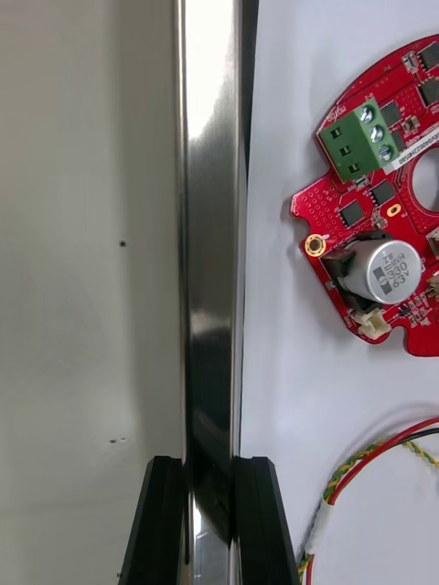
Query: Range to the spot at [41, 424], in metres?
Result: The depth is 0.113 m.
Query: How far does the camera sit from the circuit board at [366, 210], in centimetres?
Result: Roughly 11.5 cm.
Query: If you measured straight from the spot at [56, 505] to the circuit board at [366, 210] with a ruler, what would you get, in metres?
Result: Approximately 0.142 m.
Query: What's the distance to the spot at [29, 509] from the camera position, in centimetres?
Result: About 11.9 cm.
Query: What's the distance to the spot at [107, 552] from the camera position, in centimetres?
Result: Approximately 13.0 cm.
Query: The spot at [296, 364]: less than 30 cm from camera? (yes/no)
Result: yes
